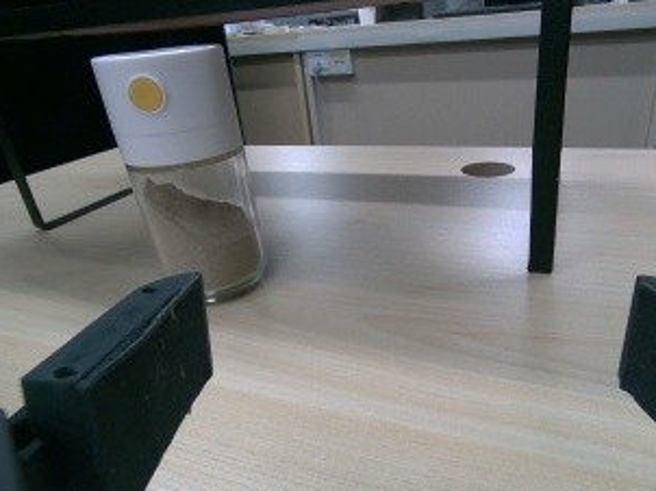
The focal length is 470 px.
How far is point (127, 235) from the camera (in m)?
0.483
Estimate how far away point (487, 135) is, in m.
1.433
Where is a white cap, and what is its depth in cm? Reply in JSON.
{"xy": [166, 85], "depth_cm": 27.3}
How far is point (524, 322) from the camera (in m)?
0.295
